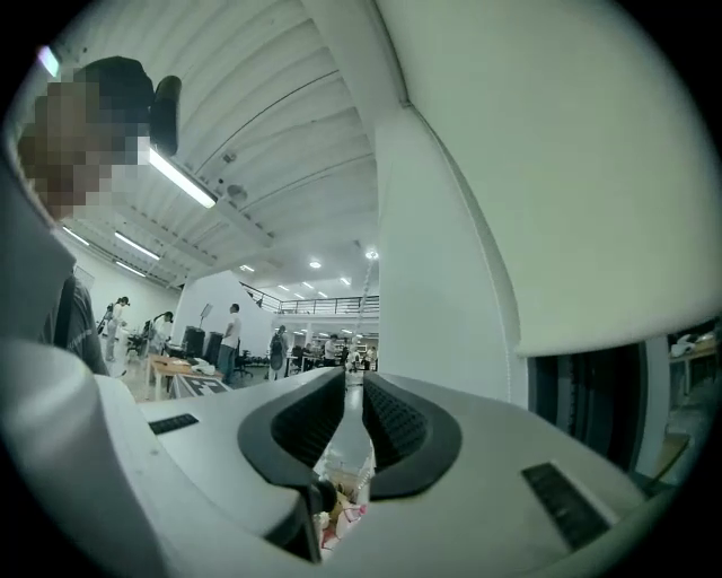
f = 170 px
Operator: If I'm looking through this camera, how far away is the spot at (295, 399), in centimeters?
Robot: The spot at (295, 399) lies at roughly 6.4 cm from the camera.
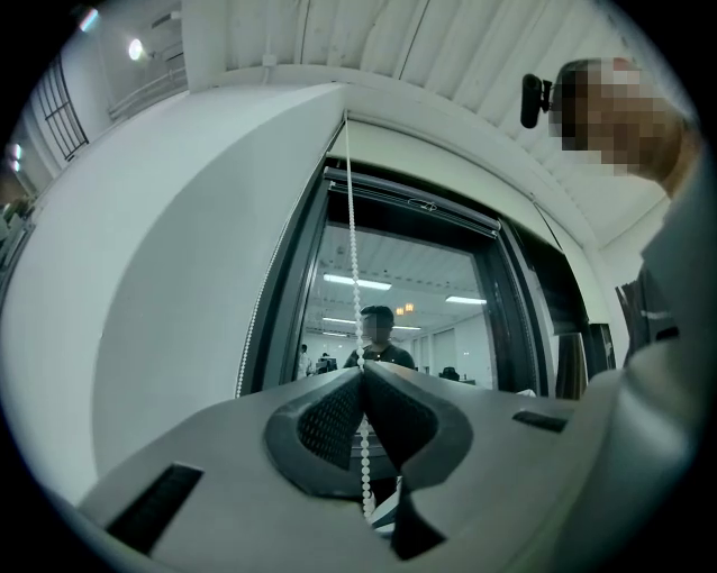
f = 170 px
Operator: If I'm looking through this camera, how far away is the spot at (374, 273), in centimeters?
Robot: The spot at (374, 273) lies at roughly 296.3 cm from the camera.
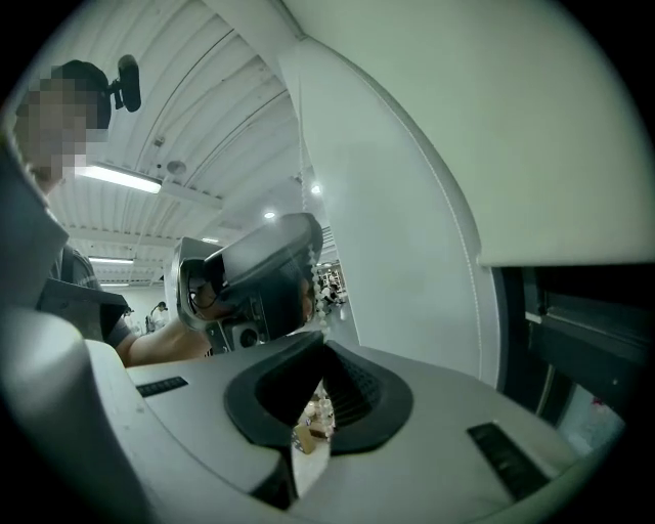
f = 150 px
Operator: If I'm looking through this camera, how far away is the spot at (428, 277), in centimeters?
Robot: The spot at (428, 277) lies at roughly 21.0 cm from the camera.
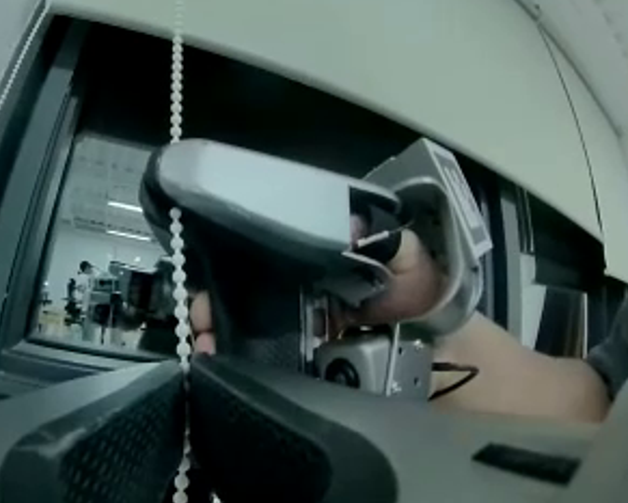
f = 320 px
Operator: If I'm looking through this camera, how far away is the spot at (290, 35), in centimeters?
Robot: The spot at (290, 35) lies at roughly 38.0 cm from the camera.
